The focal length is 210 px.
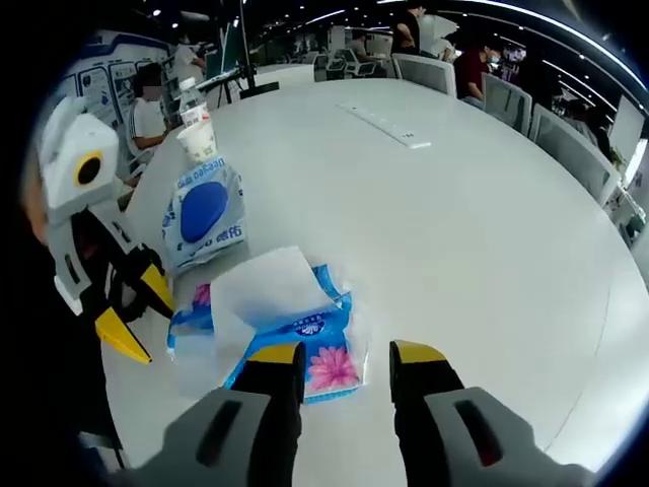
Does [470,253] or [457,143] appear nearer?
[470,253]

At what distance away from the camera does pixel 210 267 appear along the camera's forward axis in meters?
0.207

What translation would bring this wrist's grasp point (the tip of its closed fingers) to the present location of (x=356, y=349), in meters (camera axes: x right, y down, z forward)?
(0.000, 0.027, 0.031)

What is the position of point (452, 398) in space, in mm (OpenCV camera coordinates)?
(38, 52, 53)

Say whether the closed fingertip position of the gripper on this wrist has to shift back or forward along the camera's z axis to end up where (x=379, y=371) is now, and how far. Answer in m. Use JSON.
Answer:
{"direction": "forward", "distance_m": 0.021}

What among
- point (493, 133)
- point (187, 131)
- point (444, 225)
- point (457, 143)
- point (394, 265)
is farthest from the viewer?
point (493, 133)

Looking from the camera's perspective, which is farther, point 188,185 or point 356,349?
point 188,185

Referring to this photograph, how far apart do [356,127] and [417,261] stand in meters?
0.343

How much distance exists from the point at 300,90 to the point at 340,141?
562 mm

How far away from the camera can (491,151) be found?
384 millimetres

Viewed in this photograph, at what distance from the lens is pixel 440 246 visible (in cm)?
22.1

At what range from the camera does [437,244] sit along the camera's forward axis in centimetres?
22.3

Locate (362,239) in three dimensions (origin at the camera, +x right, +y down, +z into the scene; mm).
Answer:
(22, -8, 227)

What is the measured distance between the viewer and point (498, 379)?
5.10 inches

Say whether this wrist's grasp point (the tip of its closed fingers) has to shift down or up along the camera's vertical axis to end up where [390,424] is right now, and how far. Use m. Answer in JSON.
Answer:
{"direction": "down", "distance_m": 0.082}

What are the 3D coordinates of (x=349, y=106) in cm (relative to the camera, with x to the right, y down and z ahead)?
(2.1, -40.3, 51.5)

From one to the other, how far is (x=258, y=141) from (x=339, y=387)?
449 mm

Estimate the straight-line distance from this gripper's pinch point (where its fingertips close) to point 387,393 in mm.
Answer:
65

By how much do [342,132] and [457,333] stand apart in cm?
40.3

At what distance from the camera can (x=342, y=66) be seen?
291.5 centimetres

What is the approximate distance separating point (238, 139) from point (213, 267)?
0.349 metres

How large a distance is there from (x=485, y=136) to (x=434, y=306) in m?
0.553

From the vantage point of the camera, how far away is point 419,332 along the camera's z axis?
167 millimetres

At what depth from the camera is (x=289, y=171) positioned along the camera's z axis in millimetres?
308

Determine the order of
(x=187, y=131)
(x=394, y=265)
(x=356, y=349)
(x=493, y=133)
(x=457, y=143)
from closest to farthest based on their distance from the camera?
(x=356, y=349), (x=394, y=265), (x=187, y=131), (x=457, y=143), (x=493, y=133)

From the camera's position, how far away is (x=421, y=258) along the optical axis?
8.35 inches

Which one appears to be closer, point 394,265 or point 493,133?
point 394,265
